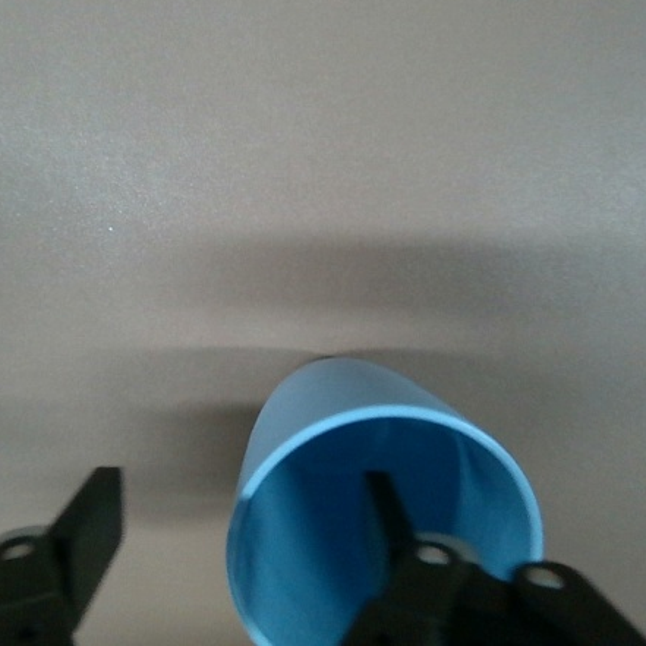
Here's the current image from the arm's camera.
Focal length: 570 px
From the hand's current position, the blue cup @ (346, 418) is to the right.
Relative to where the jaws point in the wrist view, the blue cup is 3.6 centimeters up.
